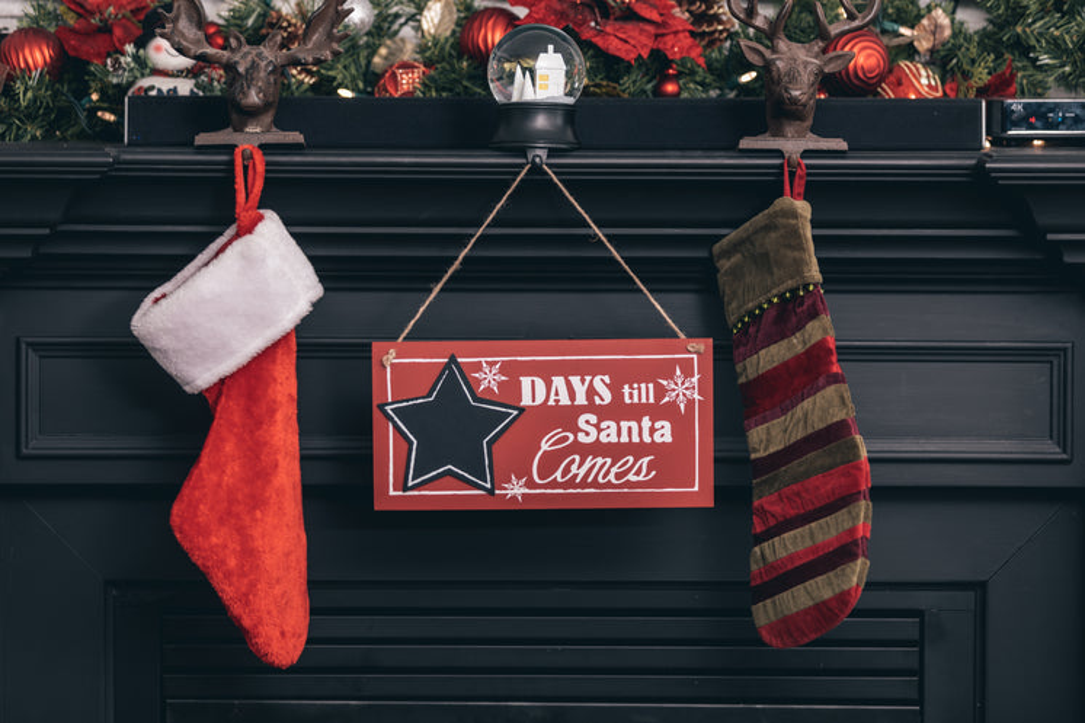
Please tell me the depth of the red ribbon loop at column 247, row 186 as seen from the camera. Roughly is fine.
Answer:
125 cm or so.
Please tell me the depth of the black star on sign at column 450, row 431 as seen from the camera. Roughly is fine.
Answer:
124 cm or so.
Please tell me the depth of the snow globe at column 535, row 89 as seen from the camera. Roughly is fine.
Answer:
126 cm or so.
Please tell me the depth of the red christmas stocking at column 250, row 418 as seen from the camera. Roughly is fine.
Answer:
124 cm or so.
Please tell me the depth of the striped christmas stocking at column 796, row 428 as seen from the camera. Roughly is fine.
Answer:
123 cm or so.
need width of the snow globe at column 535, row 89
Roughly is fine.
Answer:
8 cm wide.
